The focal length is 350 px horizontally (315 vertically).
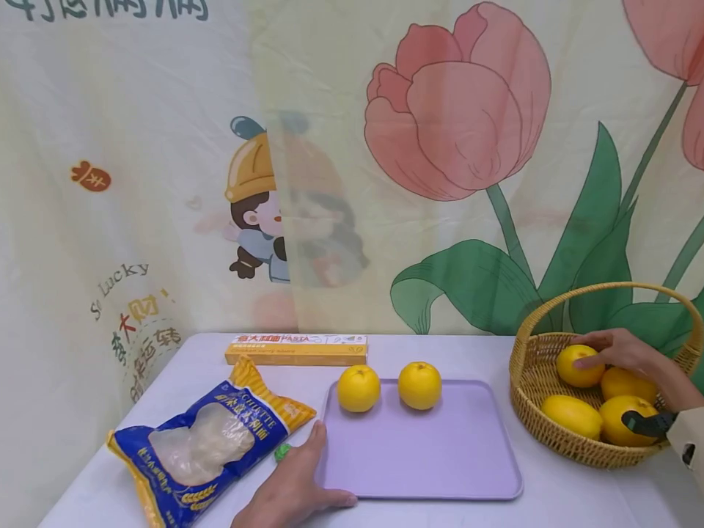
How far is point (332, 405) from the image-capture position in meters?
0.615

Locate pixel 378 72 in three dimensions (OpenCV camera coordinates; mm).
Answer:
(40, -309, 500)

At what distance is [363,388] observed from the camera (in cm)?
56.5

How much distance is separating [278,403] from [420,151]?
512 mm

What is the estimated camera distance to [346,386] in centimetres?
57.2

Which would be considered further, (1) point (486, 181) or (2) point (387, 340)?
(2) point (387, 340)

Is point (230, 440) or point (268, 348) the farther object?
point (268, 348)

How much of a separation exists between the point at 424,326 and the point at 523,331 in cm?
29.6

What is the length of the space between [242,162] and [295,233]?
0.163 metres

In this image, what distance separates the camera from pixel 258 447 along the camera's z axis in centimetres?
52.8

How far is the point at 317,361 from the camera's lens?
70.0 cm

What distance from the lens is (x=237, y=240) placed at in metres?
0.696

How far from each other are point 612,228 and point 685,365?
0.892 feet

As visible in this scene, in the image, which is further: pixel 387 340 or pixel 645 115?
pixel 387 340

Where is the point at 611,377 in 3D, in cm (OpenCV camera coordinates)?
(43.9, 21.4, 54.4)

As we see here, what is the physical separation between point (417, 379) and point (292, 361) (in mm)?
272

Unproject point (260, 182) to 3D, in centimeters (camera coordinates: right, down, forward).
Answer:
(-16.0, -16.1, 63.4)

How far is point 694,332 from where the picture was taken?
0.458 metres

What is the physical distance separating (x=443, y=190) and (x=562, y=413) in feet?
1.410

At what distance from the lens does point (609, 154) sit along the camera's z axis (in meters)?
0.537

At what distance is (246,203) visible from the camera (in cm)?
65.8
